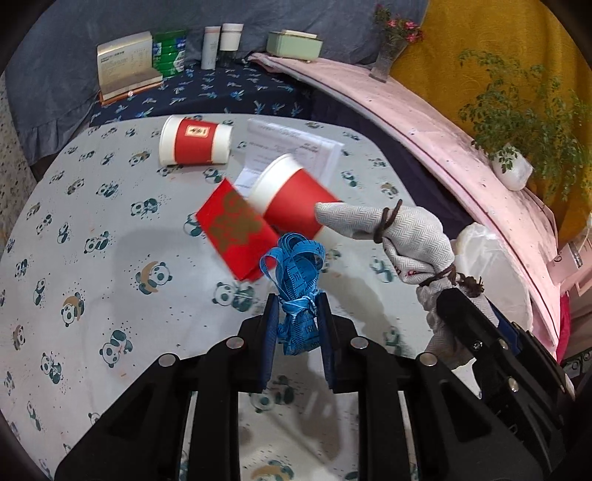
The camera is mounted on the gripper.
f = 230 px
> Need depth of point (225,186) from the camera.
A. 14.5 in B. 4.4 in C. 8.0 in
C
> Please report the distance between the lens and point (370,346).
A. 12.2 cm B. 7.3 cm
B
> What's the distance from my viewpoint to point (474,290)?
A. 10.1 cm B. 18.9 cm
A
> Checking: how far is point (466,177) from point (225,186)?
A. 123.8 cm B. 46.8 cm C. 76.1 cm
B
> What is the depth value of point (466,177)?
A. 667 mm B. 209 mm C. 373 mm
C
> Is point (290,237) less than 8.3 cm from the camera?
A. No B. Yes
A
